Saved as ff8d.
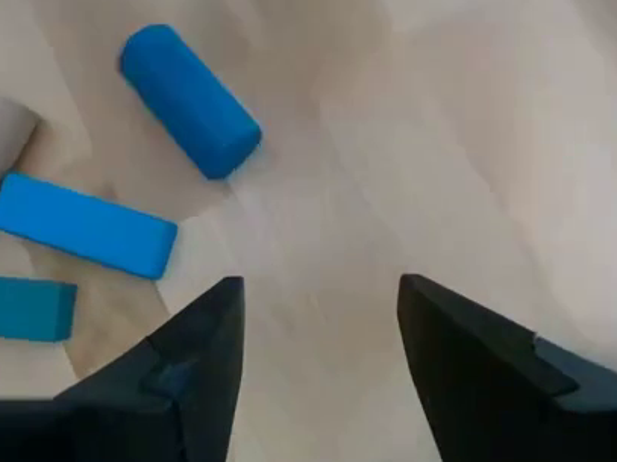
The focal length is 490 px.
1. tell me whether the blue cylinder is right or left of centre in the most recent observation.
left
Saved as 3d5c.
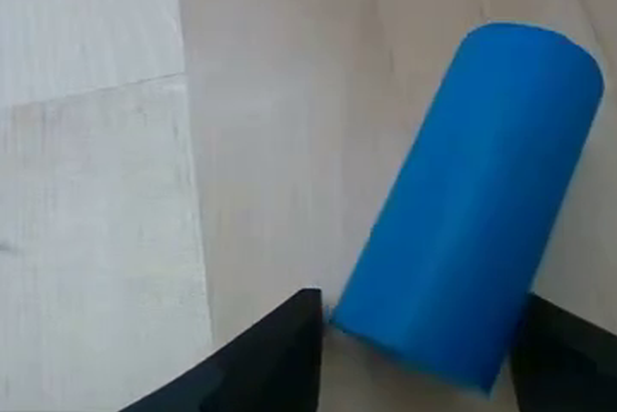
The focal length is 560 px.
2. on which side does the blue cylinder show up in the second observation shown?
right
